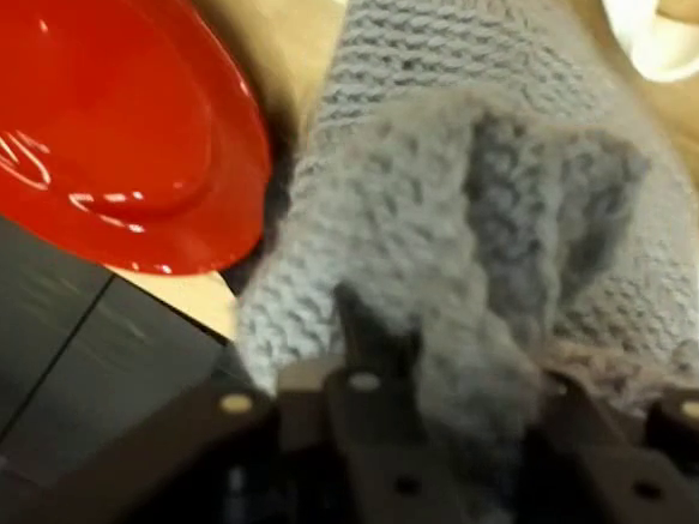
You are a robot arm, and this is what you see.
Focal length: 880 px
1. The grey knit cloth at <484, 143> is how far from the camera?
The grey knit cloth at <484, 143> sits about 14.1 centimetres away.
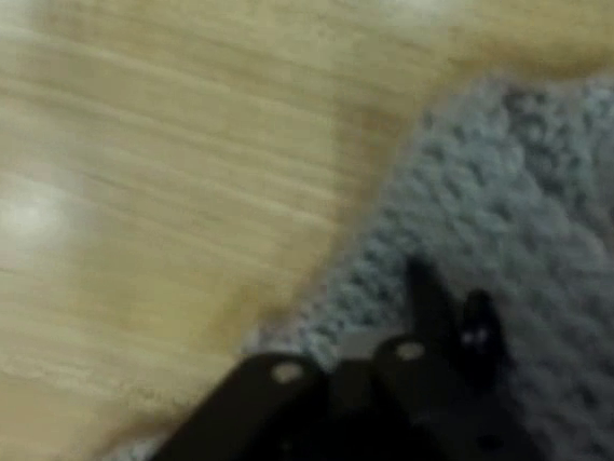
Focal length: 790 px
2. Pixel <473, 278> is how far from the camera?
Pixel <473, 278> sits about 14.3 centimetres away.
